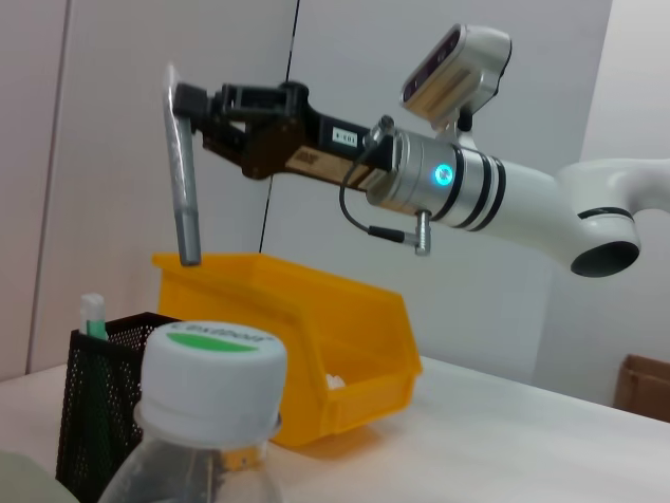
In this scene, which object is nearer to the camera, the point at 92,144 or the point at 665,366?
the point at 92,144

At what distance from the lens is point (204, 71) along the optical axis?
757 mm

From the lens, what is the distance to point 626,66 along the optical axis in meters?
2.26

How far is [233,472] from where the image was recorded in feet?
0.43

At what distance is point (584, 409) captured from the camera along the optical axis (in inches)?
29.89

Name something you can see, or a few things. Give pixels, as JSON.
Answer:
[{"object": "grey art knife", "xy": [184, 178]}]

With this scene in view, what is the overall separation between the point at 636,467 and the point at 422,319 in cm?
36.0

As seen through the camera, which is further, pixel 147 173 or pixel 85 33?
pixel 147 173

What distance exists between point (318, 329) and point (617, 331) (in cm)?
224.2

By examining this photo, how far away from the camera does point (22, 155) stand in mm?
534

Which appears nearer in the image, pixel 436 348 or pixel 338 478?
pixel 338 478

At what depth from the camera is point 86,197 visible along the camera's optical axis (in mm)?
612

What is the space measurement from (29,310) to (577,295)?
7.799ft

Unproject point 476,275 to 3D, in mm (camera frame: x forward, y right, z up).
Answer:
(880, 192, -32)

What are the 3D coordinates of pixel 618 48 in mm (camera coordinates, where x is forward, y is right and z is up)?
(2269, 982, 706)

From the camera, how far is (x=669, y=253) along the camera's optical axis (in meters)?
2.49

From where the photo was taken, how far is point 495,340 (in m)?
0.88

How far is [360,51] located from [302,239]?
0.28m
